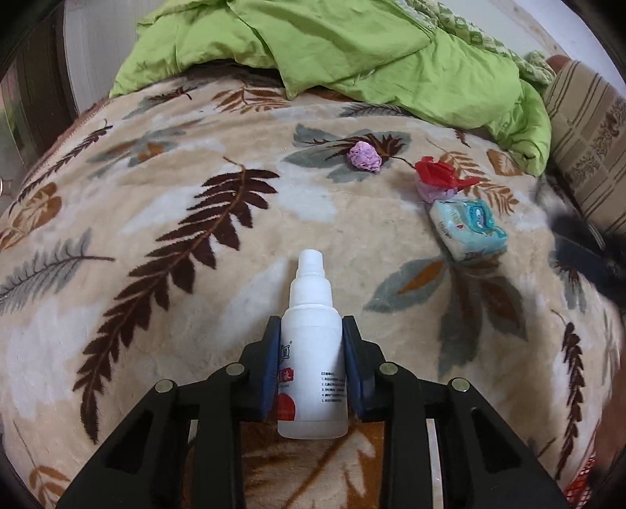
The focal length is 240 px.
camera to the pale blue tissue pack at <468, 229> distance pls 16.9 centimetres
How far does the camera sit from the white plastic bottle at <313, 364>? 9.1 centimetres
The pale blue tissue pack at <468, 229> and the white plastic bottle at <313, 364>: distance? 16.5 centimetres
